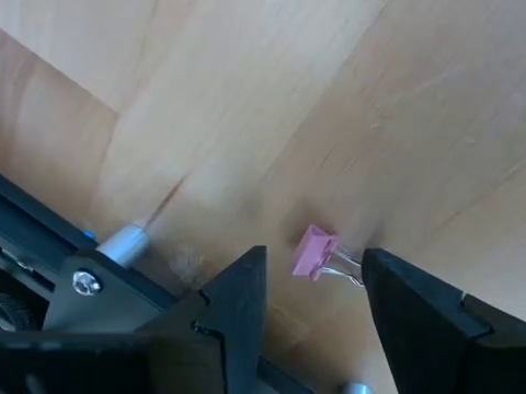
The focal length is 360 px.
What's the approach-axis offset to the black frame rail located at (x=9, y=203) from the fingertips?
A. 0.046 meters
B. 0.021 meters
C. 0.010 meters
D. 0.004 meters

B

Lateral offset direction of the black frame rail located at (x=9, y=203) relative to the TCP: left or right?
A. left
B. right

A

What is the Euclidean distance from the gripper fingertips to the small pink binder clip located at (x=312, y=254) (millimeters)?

7 millimeters

